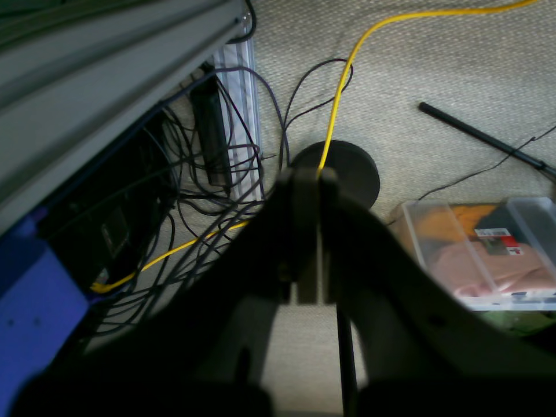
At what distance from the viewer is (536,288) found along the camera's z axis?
55.4 cm

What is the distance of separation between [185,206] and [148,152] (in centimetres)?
18.3

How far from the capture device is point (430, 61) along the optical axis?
1.868 ft

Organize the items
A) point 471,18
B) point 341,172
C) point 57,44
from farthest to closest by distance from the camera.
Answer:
point 341,172
point 471,18
point 57,44

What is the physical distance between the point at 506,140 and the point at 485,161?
0.200 ft

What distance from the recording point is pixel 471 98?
1.964 ft

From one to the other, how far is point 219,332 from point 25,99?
161mm

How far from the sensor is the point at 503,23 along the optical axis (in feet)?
1.685

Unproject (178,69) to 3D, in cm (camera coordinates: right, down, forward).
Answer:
(-8.8, -12.5, 29.8)

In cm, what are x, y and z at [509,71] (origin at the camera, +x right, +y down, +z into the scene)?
(44.6, -26.4, 55.9)

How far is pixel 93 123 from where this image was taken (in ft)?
0.654

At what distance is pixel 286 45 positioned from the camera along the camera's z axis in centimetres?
58.6

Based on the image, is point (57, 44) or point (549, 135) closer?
point (57, 44)

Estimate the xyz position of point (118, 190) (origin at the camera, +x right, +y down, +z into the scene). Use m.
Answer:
(-0.269, -0.030, 0.579)

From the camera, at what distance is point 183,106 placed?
26.59 inches

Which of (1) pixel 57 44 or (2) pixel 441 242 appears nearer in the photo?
(1) pixel 57 44

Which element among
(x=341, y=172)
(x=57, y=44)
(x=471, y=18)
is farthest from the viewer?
(x=341, y=172)

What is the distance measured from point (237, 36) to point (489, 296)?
656 mm

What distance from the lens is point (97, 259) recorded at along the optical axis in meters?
0.556

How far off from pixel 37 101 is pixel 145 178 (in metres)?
0.508

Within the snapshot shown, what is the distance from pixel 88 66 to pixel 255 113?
489 mm

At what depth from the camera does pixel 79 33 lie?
0.617 ft
